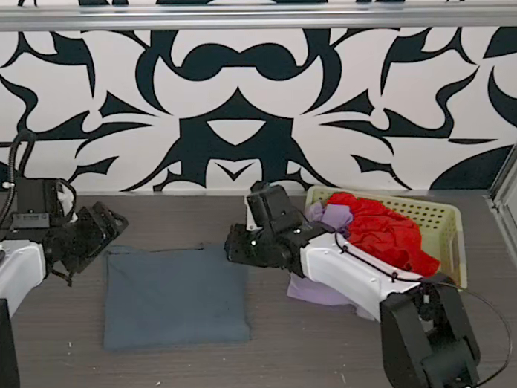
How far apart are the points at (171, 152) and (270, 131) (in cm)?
21.3
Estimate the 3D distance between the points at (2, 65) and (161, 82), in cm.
29.4
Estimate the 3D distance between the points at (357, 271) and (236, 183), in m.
0.594
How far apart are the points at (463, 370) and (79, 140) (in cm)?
87.3
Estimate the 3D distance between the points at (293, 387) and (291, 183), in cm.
49.4
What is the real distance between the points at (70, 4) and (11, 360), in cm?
63.8
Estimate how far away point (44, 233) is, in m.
0.749
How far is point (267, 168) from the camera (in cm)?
123.7
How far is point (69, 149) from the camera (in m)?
1.188
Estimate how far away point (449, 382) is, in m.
0.649
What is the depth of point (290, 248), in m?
0.803
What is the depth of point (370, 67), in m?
1.053
